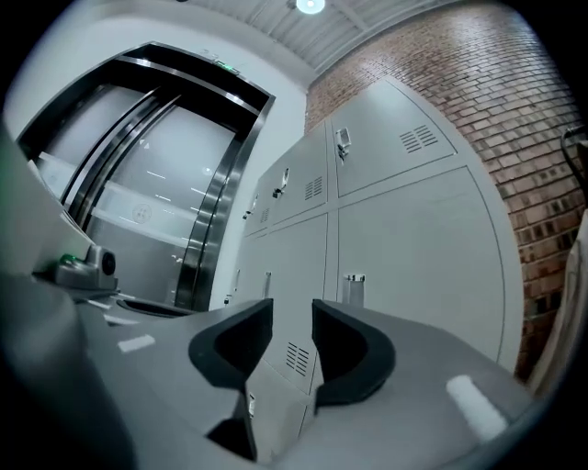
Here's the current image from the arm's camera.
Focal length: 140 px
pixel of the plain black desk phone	Not in frame
